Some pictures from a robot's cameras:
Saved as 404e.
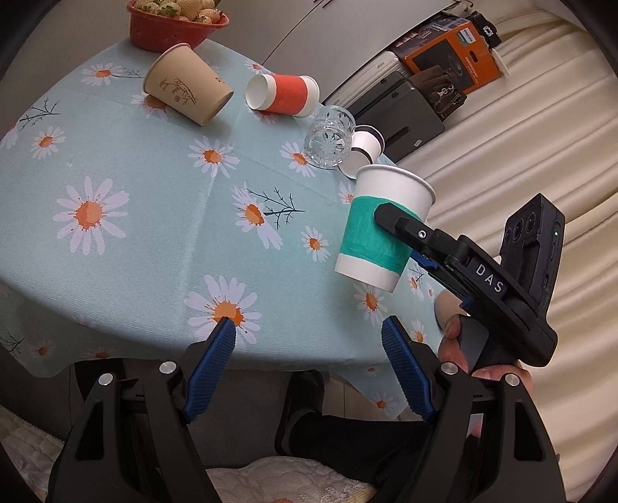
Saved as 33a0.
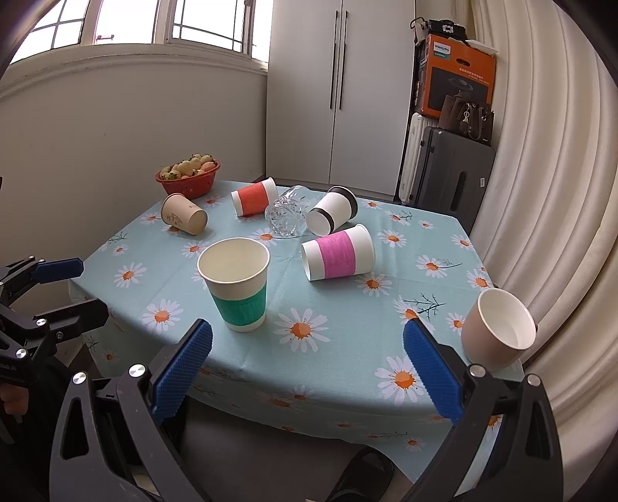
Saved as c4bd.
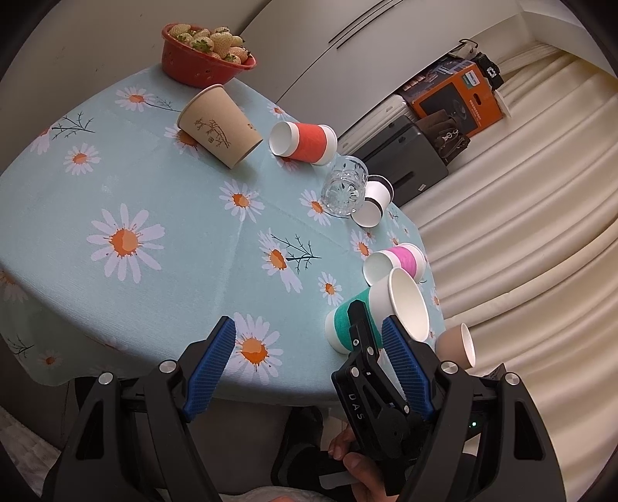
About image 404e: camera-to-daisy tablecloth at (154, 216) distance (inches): 6.1
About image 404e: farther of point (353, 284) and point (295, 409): point (295, 409)
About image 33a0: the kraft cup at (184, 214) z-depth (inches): 15.8
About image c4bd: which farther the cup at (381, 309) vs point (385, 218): point (385, 218)
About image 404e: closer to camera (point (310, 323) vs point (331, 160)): point (310, 323)
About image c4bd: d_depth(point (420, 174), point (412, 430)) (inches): 42.8
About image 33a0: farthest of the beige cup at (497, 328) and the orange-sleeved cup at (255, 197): orange-sleeved cup
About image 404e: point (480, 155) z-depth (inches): 35.2
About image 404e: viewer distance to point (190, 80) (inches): 6.3
